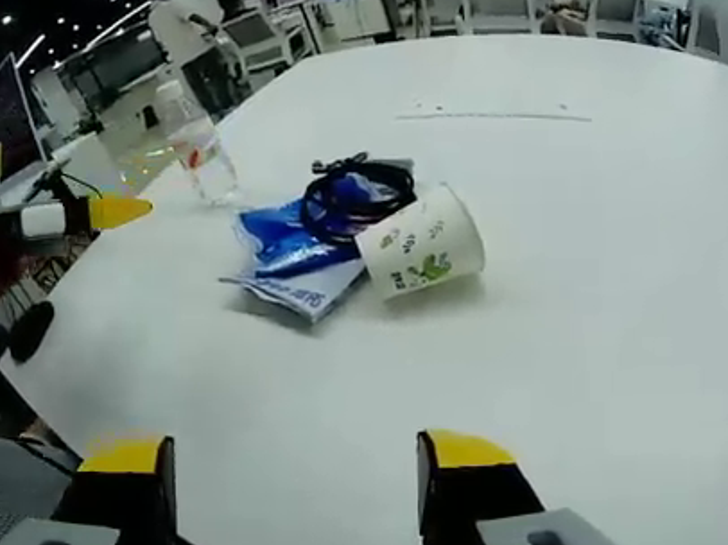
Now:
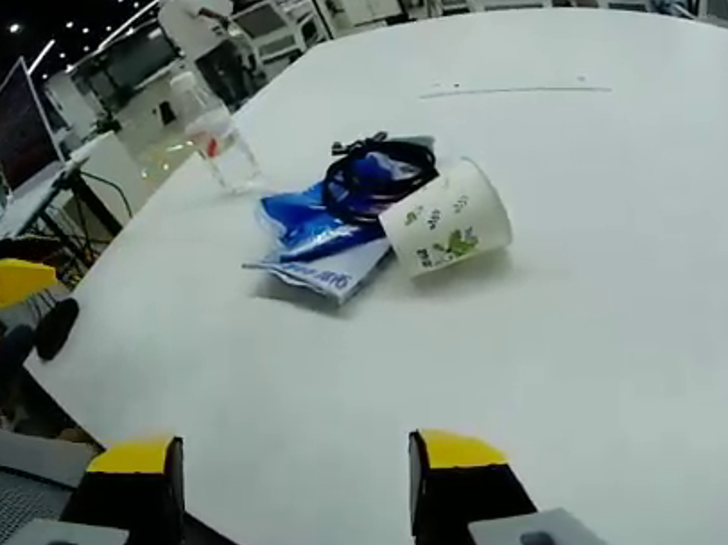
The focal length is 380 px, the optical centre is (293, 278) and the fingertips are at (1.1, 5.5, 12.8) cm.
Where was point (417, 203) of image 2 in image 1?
[394, 226]
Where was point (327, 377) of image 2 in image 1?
[300, 393]
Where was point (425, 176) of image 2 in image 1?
[403, 199]
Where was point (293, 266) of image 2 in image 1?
[268, 282]
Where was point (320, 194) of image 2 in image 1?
[298, 212]
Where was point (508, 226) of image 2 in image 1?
[482, 253]
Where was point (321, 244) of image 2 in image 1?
[297, 262]
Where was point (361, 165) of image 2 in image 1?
[340, 185]
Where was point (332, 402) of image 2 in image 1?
[305, 418]
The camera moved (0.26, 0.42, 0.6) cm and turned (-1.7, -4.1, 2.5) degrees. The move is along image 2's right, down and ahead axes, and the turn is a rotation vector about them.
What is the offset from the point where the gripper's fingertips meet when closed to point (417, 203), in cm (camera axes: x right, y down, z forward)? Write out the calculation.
In image 1: (394, 226)
Lens distortion: small
With the camera's turn undone = (394, 226) rotated by (1.7, 4.1, -2.5) degrees = (422, 208)
Shift in x = 422 - 417 = 5 px, too small to triangulate
Depth ≈ 24.2 cm
Right of the camera ≈ 8.3 cm
Down from the camera ≈ -5.1 cm
From the fingertips = (right, down, depth) - fingertips = (8.3, -5.1, 24.2) - (1.1, 5.5, 12.8) = (7.2, -10.6, 11.4) cm
Between the fingers? no
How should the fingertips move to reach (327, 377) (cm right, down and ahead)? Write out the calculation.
In image 1: (300, 393)
Lens distortion: small
With the camera's turn undone = (300, 393) rotated by (1.7, 4.1, -2.5) degrees = (332, 380)
Shift in x = 332 - 327 = 5 px, too small to triangulate
Depth ≈ 24.9 cm
Right of the camera = (x - centre x) × depth / focal length = (327 - 293) × 24.9 / 380 = 2.2 cm
Down from the camera = (y - centre y) × depth / focal length = (377 - 278) × 24.9 / 380 = 6.5 cm
From the fingertips = (right, down, depth) - fingertips = (2.2, 6.5, 24.9) - (1.1, 5.5, 12.8) = (1.1, 1.0, 12.1) cm
Between the fingers? no
